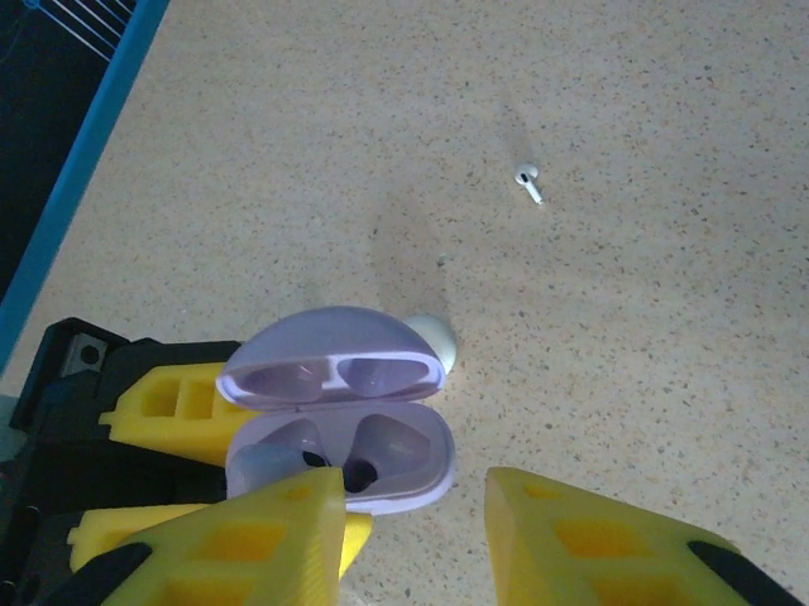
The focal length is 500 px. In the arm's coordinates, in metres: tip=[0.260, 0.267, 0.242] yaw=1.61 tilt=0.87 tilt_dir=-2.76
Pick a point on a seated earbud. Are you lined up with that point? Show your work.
Seated earbud: pixel (272, 466)
Spot straight below the gripper: (425, 491)
Offset right in the picture ≈ -0.025 m
Offset up in the picture ≈ 0.004 m
Picture right, in the arm's axes = (cos(yaw), sin(yaw)) = (cos(1.61), sin(1.61)) = (-0.039, 0.999)
Picture up, in the arm's axes = (-sin(yaw), cos(yaw)) = (-0.999, -0.039)
Move = offset right · picture right + offset up · picture up = -0.025 · (-0.039, 0.999) + 0.004 · (-0.999, -0.039) = (-0.003, -0.025) m
Goal = tip + move = (0.260, 0.267) + (-0.003, -0.025) = (0.257, 0.242) m
Length of the move = √((-0.003)² + (-0.025)²) = 0.025 m
Lined up (within 0.02 m)? 0.025 ≥ 0.02, so no
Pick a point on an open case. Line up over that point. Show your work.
Open case: pixel (381, 447)
Spot straight below the gripper: (425, 491)
Offset right in the picture ≈ -0.009 m
Offset up in the picture ≈ 0.008 m
Picture right, in the arm's axes = (cos(yaw), sin(yaw)) = (cos(1.61), sin(1.61)) = (-0.039, 0.999)
Picture up, in the arm's axes = (-sin(yaw), cos(yaw)) = (-0.999, -0.039)
Move = offset right · picture right + offset up · picture up = -0.009 · (-0.039, 0.999) + 0.008 · (-0.999, -0.039) = (-0.008, -0.009) m
Goal = tip + move = (0.260, 0.267) + (-0.008, -0.009) = (0.252, 0.258) m
Length of the move = √((-0.008)² + (-0.009)²) = 0.012 m
Already lined up (within 0.02 m)? 0.012 < 0.02, so yes
